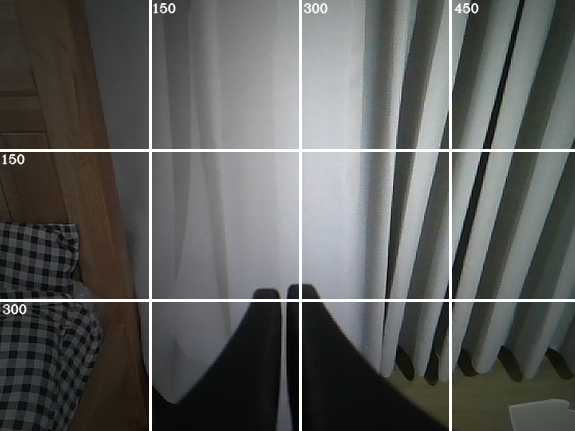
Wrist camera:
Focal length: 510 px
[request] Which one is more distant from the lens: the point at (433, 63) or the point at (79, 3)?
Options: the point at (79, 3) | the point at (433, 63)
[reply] the point at (433, 63)
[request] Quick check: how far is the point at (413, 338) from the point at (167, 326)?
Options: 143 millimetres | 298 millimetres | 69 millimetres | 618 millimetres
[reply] 618 millimetres
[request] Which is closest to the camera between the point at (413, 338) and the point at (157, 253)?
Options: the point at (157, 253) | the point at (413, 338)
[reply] the point at (157, 253)
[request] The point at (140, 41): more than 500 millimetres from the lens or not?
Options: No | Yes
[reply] Yes
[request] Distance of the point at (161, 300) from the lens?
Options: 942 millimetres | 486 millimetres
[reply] 942 millimetres
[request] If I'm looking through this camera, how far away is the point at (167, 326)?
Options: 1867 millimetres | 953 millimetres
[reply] 953 millimetres
